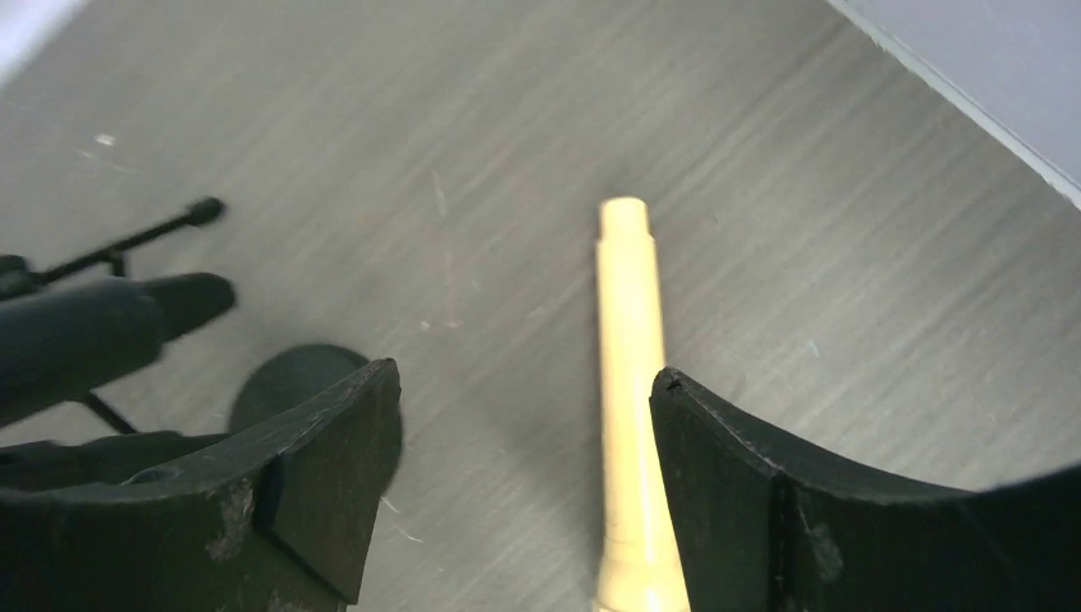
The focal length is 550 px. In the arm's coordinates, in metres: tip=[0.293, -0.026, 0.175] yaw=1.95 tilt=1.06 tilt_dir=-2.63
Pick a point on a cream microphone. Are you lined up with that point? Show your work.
Cream microphone: pixel (632, 408)
Where the gripper would land if lowered vertically: (591, 394)
Error right in the picture ≈ 0.024 m
Error up in the picture ≈ -0.007 m
Picture right, in the arm's axes = (cos(yaw), sin(yaw)) = (cos(1.95), sin(1.95)) = (-0.370, 0.929)
Picture up, in the arm's axes = (-sin(yaw), cos(yaw)) = (-0.929, -0.370)
Move = error right × picture right + error up × picture up = 0.024 × (-0.370, 0.929) + (-0.007) × (-0.929, -0.370) = (-0.002, 0.025) m
Goal = tip + move = (0.293, -0.026) + (-0.002, 0.025) = (0.291, -0.001) m
Distance to move = √((-0.002)² + 0.025²) = 0.025 m
Lined up (within 0.02 m)? 0.025 ≥ 0.02, so no
